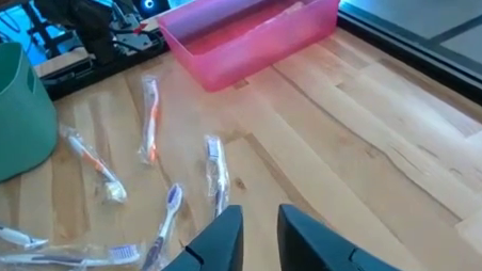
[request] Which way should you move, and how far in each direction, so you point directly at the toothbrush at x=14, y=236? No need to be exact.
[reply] You point straight at the toothbrush at x=14, y=236 after moving 26 centimetres to the left and 16 centimetres down.
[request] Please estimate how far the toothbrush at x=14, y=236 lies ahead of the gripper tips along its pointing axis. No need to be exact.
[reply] Measured along the approach axis, the fingertips are short of the toothbrush at x=14, y=236 by 25 centimetres.
